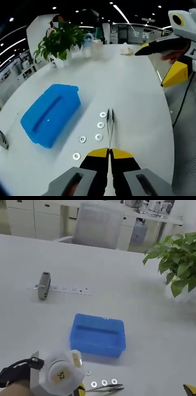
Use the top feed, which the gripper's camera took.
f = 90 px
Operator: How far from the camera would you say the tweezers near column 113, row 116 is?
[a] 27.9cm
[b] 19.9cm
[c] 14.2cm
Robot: b
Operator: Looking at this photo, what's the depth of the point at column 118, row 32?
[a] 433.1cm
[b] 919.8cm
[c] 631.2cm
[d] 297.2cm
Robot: a
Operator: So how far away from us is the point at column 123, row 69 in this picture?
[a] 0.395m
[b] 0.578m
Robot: a
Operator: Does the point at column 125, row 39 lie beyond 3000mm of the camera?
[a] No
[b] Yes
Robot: b
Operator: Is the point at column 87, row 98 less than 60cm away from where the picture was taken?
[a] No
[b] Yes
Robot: b
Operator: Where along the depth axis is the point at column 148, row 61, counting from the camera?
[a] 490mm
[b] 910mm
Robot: a
